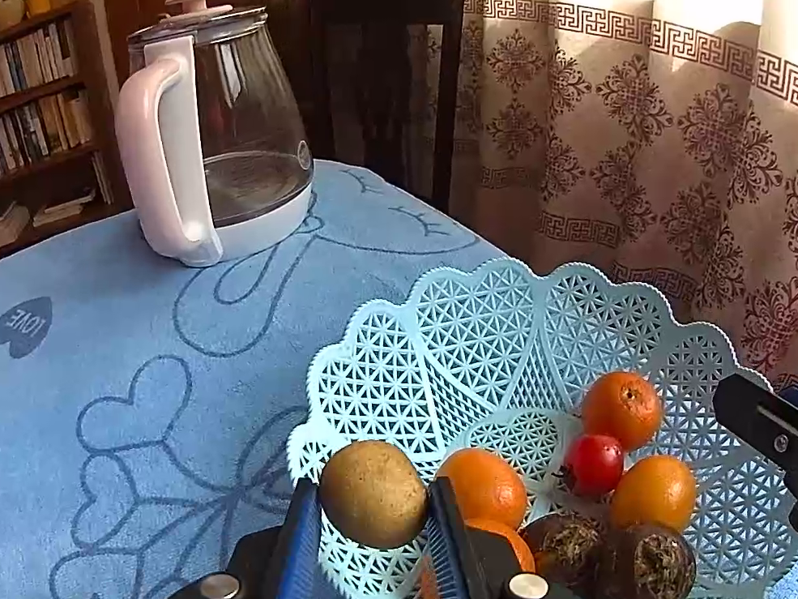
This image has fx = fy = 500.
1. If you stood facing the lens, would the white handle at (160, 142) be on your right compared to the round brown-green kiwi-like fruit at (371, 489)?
yes
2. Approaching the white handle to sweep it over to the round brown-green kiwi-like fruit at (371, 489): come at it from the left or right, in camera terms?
left
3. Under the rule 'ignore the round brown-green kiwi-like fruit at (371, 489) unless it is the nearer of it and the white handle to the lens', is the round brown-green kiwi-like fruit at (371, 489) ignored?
no
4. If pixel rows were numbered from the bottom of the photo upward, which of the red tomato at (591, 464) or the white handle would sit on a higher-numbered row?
the white handle
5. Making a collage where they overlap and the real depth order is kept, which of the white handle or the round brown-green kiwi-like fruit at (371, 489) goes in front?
the round brown-green kiwi-like fruit
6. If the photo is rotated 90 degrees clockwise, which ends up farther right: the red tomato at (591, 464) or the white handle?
the white handle
